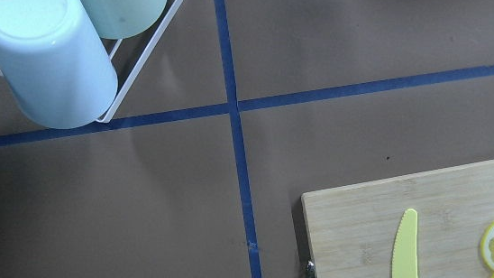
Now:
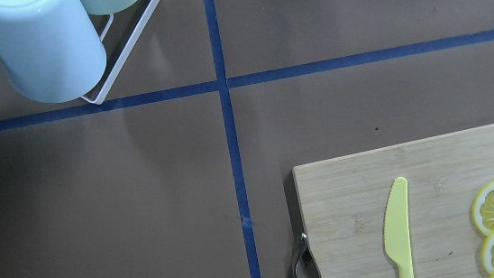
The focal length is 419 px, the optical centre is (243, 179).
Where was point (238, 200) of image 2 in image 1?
[245, 225]
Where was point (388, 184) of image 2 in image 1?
[398, 215]
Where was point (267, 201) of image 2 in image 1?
[274, 227]
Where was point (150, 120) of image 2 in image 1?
[158, 141]
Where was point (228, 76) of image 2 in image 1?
[239, 99]
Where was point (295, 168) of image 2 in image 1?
[304, 195]
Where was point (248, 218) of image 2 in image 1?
[254, 243]
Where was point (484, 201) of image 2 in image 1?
[493, 236]
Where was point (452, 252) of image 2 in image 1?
out of view
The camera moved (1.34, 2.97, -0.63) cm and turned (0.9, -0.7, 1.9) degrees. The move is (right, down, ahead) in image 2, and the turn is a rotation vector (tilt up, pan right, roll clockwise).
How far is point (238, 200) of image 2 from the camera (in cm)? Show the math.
In image 1: (245, 225)
Lens distortion: small
Without the rotation = (245, 225) rotated by (-0.9, 0.7, -1.9) degrees = (252, 232)
Disparity in y = 232 − 200 = 32 px
Pixels from centre = 232 − 179 = 53 px
Depth = (focal length × move down − pixels from centre × move ahead) / disparity = (419 × 2.97 − 53 × (-0.63)) / 32 = (1244.43 − (-33.39)) / 32 = 1277.82 / 32 = 39.9 cm
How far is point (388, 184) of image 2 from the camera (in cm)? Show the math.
In image 1: (398, 215)
Lens distortion: small
Without the rotation = (398, 215) rotated by (-0.9, 0.7, -1.9) degrees = (405, 217)
Disparity in y = 217 − 184 = 33 px
Pixels from centre = 217 − 179 = 38 px
Depth = (focal length × move down − pixels from centre × move ahead) / disparity = (419 × 2.97 − 38 × (-0.63)) / 33 = (1244.43 − (-23.94)) / 33 = 1268.37 / 33 = 38.4 cm
